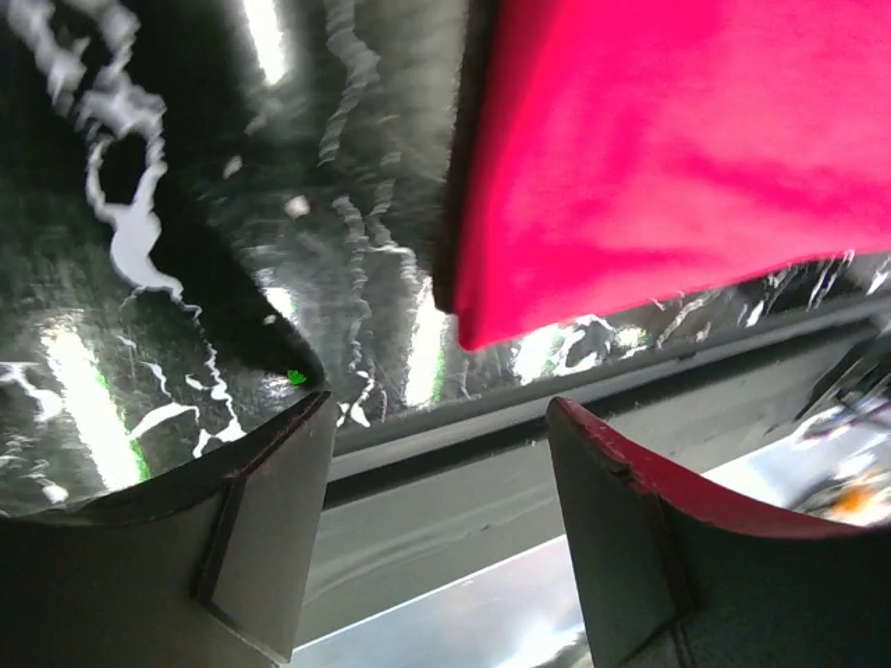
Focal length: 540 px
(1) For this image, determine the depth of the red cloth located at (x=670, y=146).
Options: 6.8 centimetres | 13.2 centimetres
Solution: 13.2 centimetres
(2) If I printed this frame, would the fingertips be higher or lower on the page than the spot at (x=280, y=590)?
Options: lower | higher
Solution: higher
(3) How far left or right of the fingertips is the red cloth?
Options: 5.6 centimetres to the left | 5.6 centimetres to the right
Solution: 5.6 centimetres to the right
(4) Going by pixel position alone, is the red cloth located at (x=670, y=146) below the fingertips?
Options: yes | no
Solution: no
